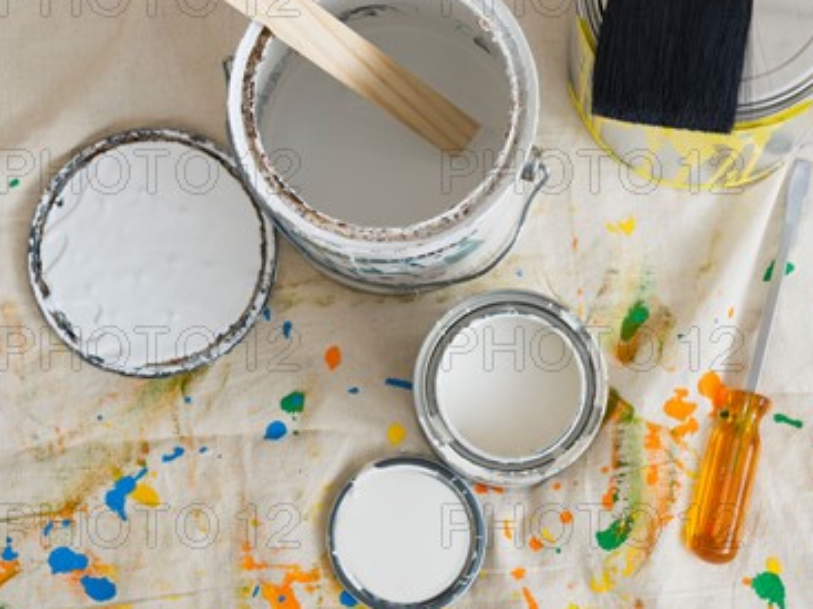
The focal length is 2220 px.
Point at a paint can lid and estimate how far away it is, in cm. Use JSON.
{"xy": [151, 253], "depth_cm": 137.3}
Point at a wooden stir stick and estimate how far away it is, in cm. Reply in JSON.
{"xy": [333, 45], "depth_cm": 124.6}
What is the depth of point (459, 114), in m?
1.30
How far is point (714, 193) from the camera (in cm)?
138.8
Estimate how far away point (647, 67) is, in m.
1.21
